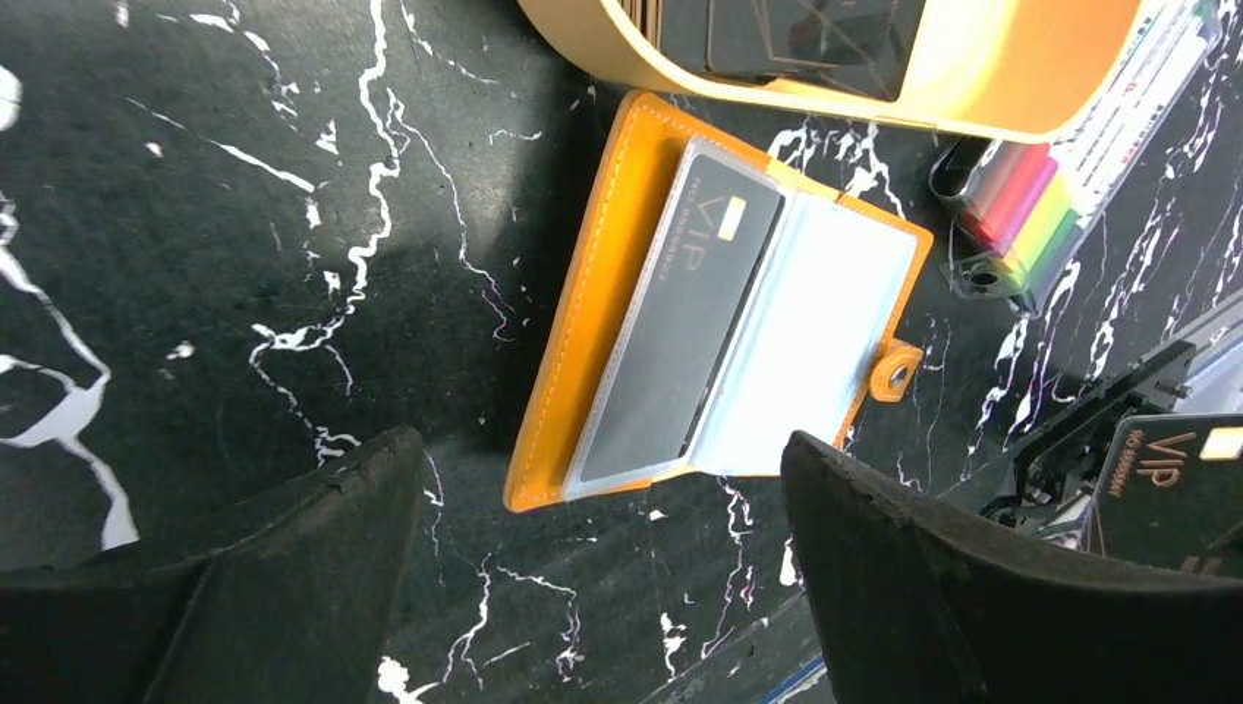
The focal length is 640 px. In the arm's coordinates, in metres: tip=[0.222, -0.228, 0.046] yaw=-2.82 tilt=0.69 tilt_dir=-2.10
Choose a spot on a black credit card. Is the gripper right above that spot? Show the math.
Black credit card: pixel (705, 255)
Where the gripper would land: (585, 420)
Error right in the image ≈ 0.038 m
Error up in the image ≈ 0.034 m
Image right, in the arm's axes = (cos(yaw), sin(yaw)) = (cos(-2.82), sin(-2.82)) = (-0.949, -0.316)
Image up, in the arm's axes = (-sin(yaw), cos(yaw)) = (0.316, -0.949)
Move = error right * image right + error up * image up = 0.038 * (-0.949, -0.316) + 0.034 * (0.316, -0.949) = (-0.025, -0.044) m
Target = tip + move = (0.222, -0.228) + (-0.025, -0.044) = (0.197, -0.272) m
Length of the move = sqrt((-0.025)^2 + (-0.044)^2) = 0.051 m
Lined up (within 0.02 m)? 0.051 >= 0.02, so no
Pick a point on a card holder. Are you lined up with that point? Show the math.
Card holder: pixel (654, 128)
Where the gripper would land: (585, 420)
Error right in the image ≈ 0.018 m
Error up in the image ≈ 0.066 m
Image right, in the arm's axes = (cos(yaw), sin(yaw)) = (cos(-2.82), sin(-2.82)) = (-0.949, -0.316)
Image up, in the arm's axes = (-sin(yaw), cos(yaw)) = (0.316, -0.949)
Move = error right * image right + error up * image up = 0.018 * (-0.949, -0.316) + 0.066 * (0.316, -0.949) = (0.004, -0.068) m
Target = tip + move = (0.222, -0.228) + (0.004, -0.068) = (0.226, -0.296) m
Length of the move = sqrt(0.004^2 + (-0.068)^2) = 0.068 m
Lined up (within 0.02 m)? 0.068 >= 0.02, so no
